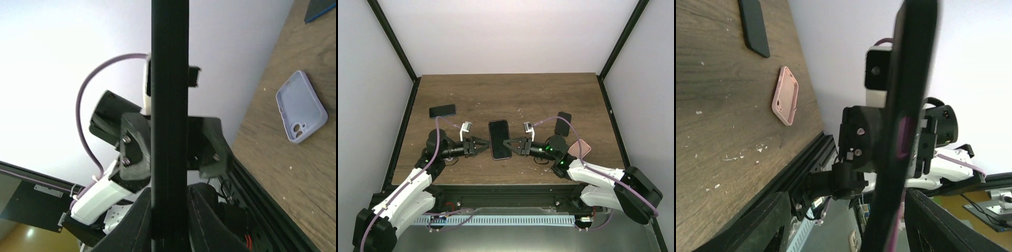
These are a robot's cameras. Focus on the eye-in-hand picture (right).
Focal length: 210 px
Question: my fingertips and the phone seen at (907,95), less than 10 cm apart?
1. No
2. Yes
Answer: 2. Yes

